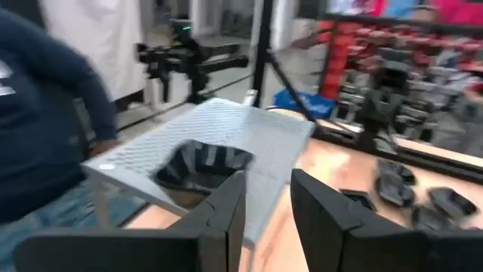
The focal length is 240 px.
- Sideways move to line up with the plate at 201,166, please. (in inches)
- left 2.4 in
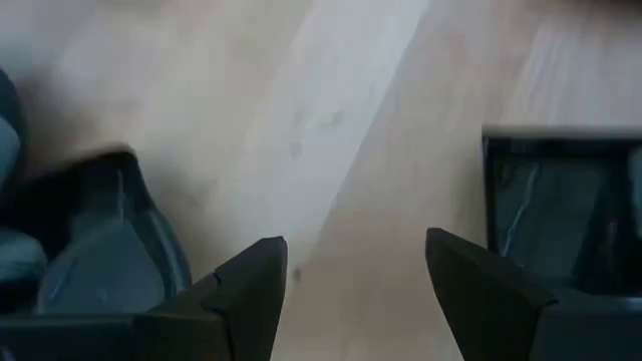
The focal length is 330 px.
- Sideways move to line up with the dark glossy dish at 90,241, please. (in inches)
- left 3.3 in
